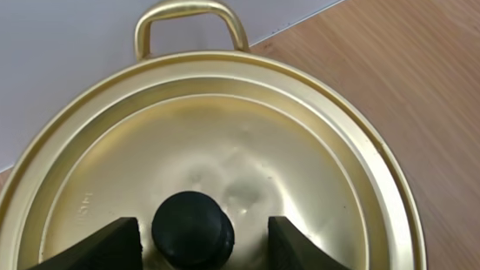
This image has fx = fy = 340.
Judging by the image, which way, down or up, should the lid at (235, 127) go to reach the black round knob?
down
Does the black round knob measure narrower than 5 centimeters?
yep
